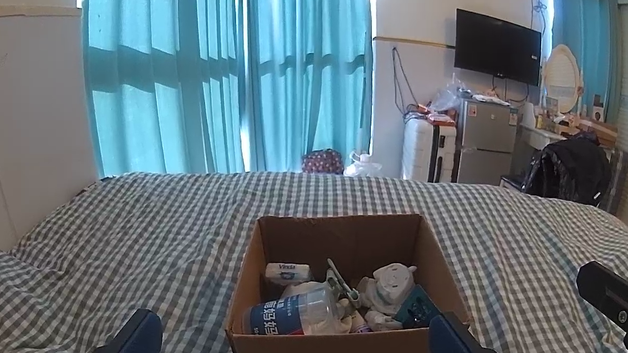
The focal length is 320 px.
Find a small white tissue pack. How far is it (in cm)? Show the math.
Pixel: (289, 272)
Edges: (264, 273), (311, 275)
Apparent span = √((311 - 264)² + (275 - 273)²) = 47 px
True span ≈ 5.6 cm
Distance = focal length × true span / apparent span = 320 × 5.6 / 47 = 38.1 cm
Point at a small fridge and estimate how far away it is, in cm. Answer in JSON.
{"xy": [486, 142], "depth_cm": 171.2}
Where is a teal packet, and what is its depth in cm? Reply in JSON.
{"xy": [418, 308], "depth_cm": 30.4}
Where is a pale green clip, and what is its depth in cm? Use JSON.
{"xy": [340, 281], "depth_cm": 36.4}
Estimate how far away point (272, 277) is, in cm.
37.8
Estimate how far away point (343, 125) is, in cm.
232.4
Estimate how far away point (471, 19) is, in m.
1.627
